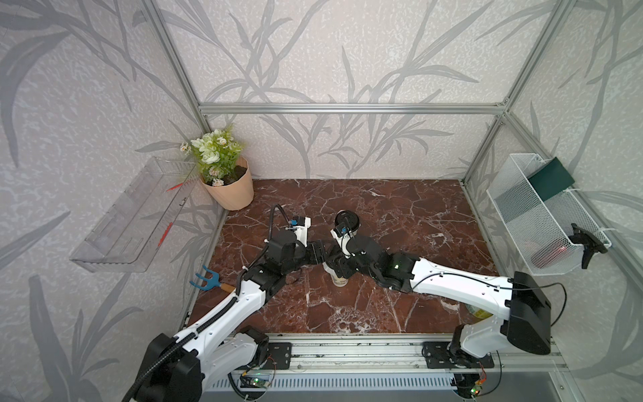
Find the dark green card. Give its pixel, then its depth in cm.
(551, 179), 73.9 cm
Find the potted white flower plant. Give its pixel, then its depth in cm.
(226, 173), 104.2 cm
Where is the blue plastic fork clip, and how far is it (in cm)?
(213, 282), 90.2 cm
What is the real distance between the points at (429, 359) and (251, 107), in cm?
106.1
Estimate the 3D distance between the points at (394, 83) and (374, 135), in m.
0.23
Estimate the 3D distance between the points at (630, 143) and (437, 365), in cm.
75.2
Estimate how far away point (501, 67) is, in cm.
86.5
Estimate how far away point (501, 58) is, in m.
0.84
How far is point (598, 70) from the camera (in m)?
0.64
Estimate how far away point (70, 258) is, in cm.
52.6
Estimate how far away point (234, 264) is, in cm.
94.8
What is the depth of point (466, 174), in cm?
123.6
